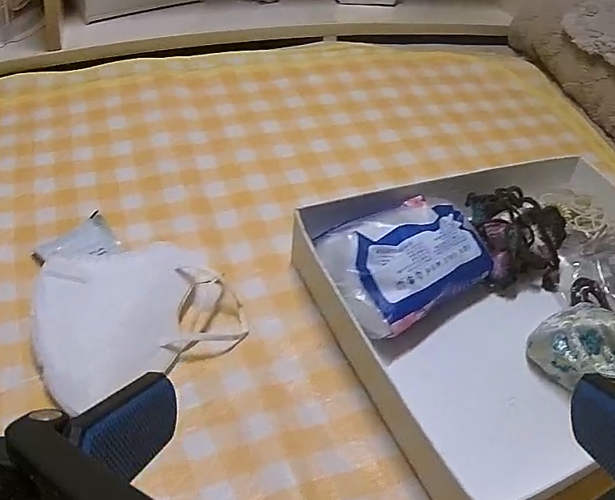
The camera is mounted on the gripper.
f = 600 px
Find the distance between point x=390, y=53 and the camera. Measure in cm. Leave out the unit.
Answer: 75.1
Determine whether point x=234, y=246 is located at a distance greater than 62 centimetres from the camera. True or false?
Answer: False.
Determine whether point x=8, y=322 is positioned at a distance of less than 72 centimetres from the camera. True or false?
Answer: True.
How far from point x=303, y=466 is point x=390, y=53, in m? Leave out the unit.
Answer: 0.565
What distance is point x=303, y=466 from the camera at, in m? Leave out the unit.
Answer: 0.360
